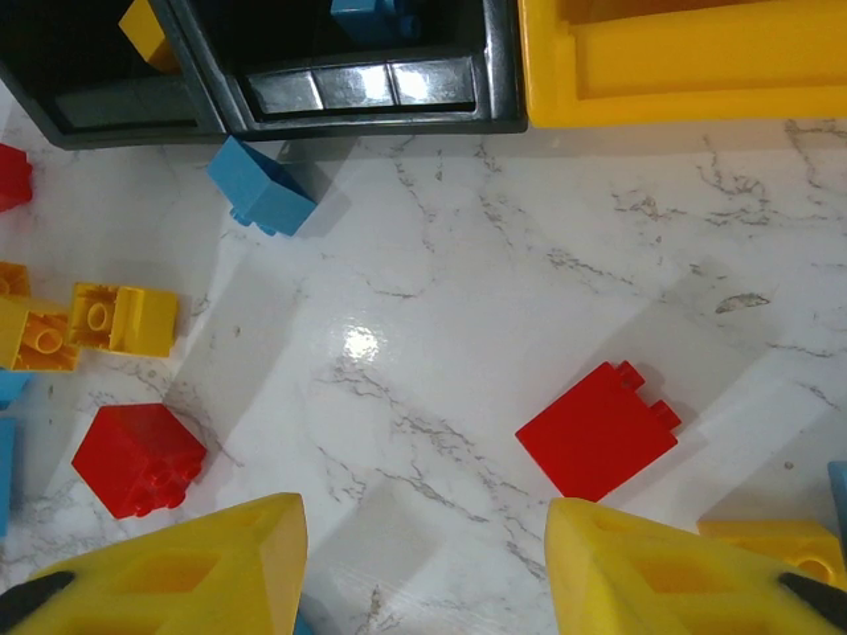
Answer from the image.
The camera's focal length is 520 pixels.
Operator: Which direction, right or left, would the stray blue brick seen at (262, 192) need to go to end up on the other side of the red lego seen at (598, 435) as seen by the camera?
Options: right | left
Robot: right
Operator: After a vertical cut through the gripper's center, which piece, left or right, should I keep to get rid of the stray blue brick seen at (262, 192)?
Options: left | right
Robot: right
